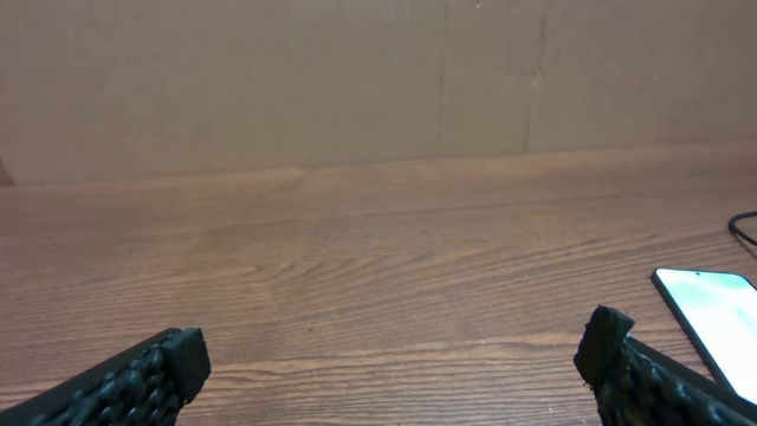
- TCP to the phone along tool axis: 0.190 m
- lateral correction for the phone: right
